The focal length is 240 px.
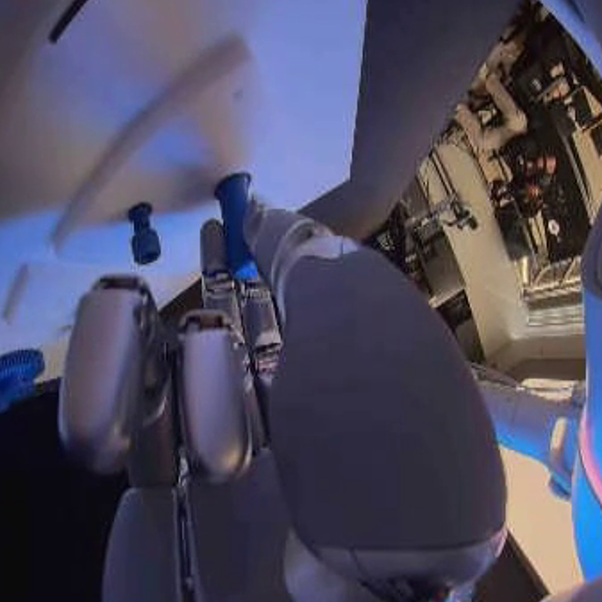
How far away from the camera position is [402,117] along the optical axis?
156mm

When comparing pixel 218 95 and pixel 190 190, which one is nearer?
pixel 218 95

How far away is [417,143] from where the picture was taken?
216mm

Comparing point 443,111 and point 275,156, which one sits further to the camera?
point 443,111

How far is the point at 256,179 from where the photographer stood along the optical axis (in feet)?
0.45

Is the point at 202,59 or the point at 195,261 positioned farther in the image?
the point at 195,261

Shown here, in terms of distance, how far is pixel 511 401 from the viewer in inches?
12.31

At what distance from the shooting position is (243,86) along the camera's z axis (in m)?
0.08

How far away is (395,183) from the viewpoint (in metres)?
0.31

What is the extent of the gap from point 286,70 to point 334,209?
0.20 meters

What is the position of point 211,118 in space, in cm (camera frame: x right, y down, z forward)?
(-3.5, -5.6, 8.0)

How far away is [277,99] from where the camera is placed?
0.303ft

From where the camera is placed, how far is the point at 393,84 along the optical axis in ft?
0.39

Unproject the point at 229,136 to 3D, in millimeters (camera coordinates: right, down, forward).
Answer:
(-32, -58, 94)

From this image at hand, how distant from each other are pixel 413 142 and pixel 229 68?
8.19 inches

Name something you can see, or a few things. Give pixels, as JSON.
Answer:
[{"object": "slim blue peg", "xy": [234, 224]}]

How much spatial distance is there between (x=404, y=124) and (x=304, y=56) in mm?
127
